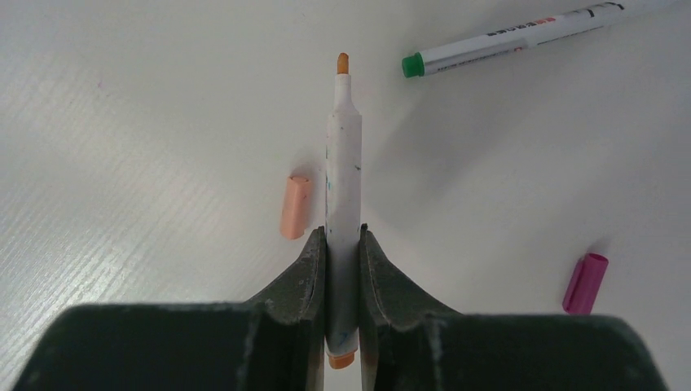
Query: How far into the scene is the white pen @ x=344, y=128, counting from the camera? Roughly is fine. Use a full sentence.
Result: The camera is separated from the white pen @ x=344, y=128 by 12 cm.
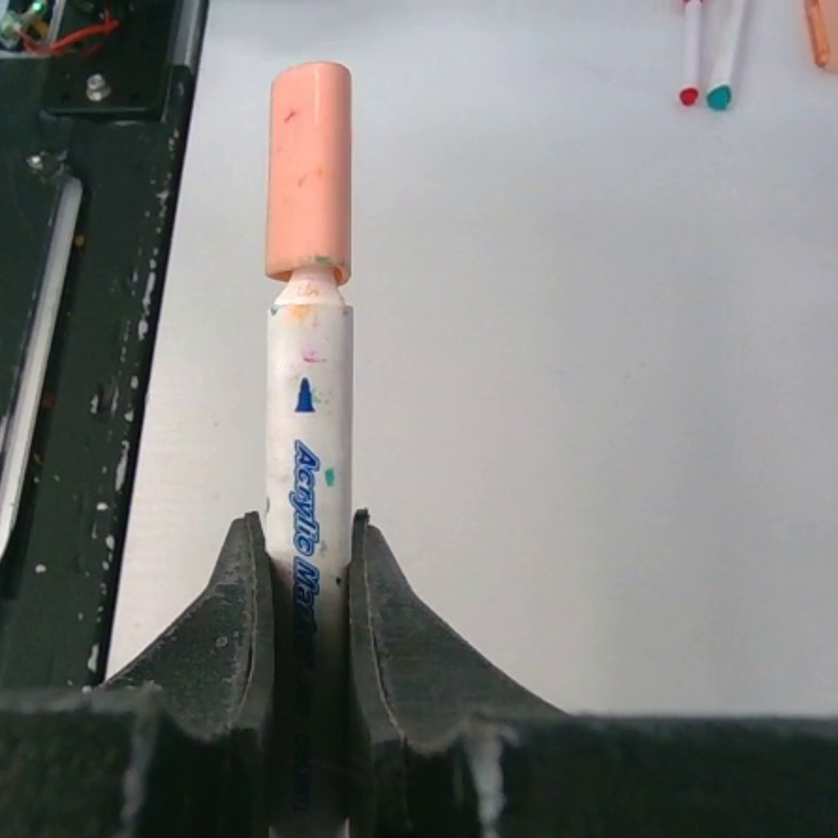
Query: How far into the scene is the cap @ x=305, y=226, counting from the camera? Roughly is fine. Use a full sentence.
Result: The camera is separated from the cap @ x=305, y=226 by 11 cm.
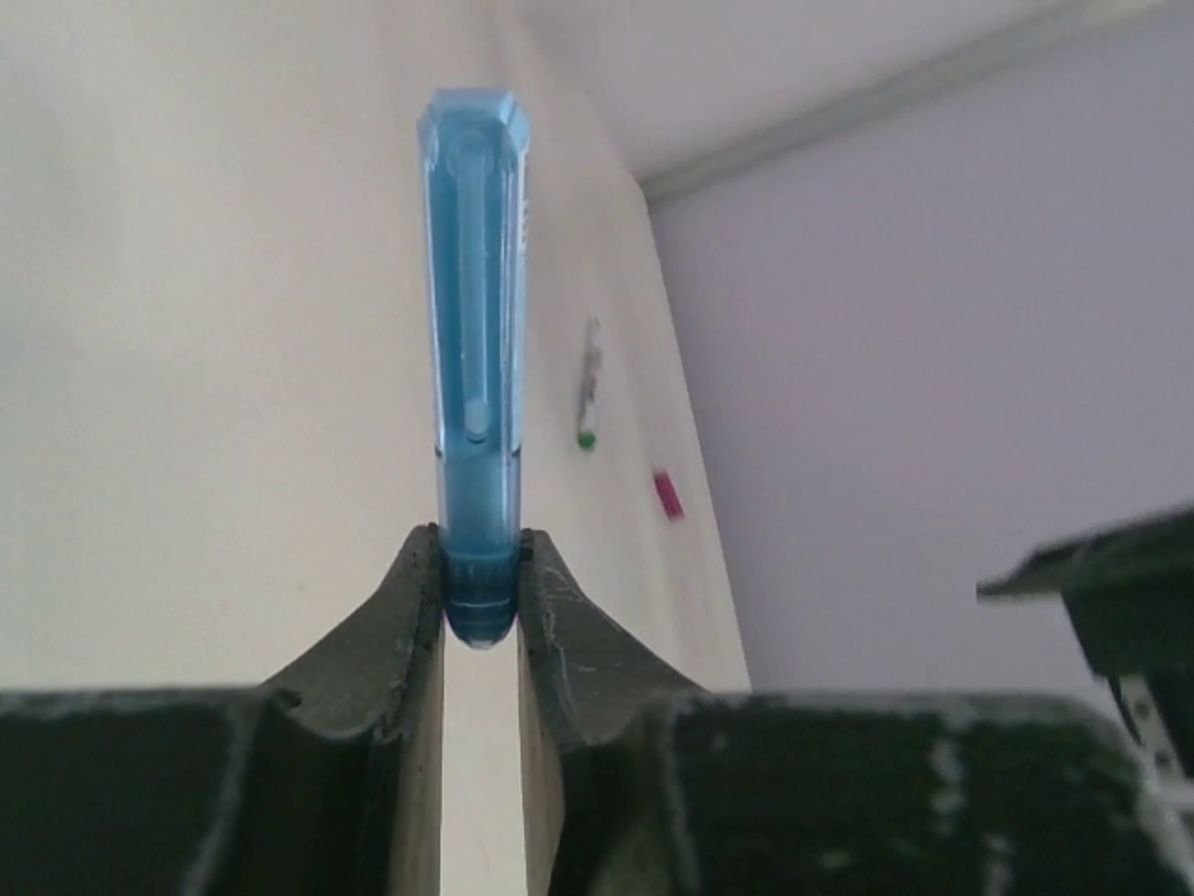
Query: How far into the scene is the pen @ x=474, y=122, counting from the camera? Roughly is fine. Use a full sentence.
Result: The camera is separated from the pen @ x=474, y=122 by 10 cm.
